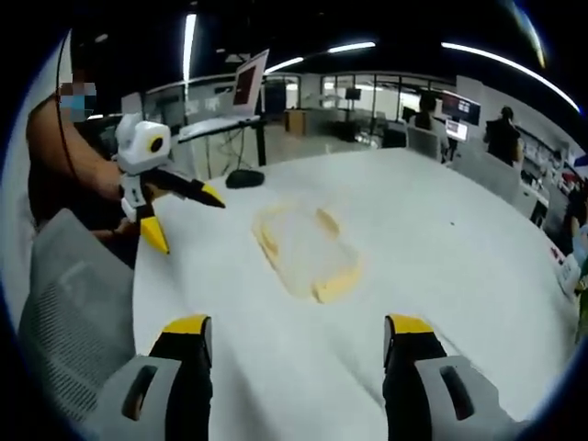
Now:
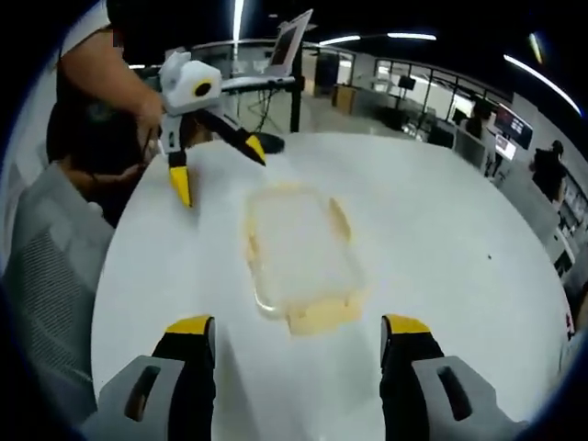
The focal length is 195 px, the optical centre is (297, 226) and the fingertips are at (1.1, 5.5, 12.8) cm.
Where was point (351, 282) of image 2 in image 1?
[346, 264]
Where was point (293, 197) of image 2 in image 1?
[288, 214]
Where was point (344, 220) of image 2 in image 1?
[332, 220]
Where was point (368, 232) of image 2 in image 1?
[354, 227]
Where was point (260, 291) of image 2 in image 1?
[285, 283]
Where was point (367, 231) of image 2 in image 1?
[352, 226]
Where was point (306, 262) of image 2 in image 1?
[313, 255]
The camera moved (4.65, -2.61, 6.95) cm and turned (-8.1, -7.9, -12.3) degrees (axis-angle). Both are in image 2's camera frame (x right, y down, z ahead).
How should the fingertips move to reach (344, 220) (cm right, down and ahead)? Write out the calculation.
Match in image 1: (332, 220)
Lens distortion: small
Corrected for the turn = (332, 220) rotated by (8.1, 7.9, 12.3) degrees = (365, 203)
Shift in x = 365 − 344 = 21 px
Pixels from centre = 365 − 297 = 68 px
Depth = (focal length × move right − pixels from centre × move ahead) / shift = (195 × 4.65 − 68 × 6.95) / 21 = (906.75 − 472.6) / 21 = 434.15 / 21 = 20.7 cm
Right of the camera ≈ 5.2 cm
Down from the camera ≈ -0.7 cm
Offset = (right, down, depth) − fingertips = (5.2, -0.7, 20.7) − (1.1, 5.5, 12.8) = (4.1, -6.2, 7.9) cm
Between the fingers? no
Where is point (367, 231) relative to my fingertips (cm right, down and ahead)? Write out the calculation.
Match in image 1: (352, 226)
Lens distortion: too large to triangulate
Depth by eye ≈ 24.0 cm
Right of the camera ≈ 9.0 cm
Down from the camera ≈ 0.6 cm
Offset = (right, down, depth) − fingertips = (9.0, 0.6, 24.0) − (1.1, 5.5, 12.8) = (7.9, -4.9, 11.2) cm
Between the fingers? no
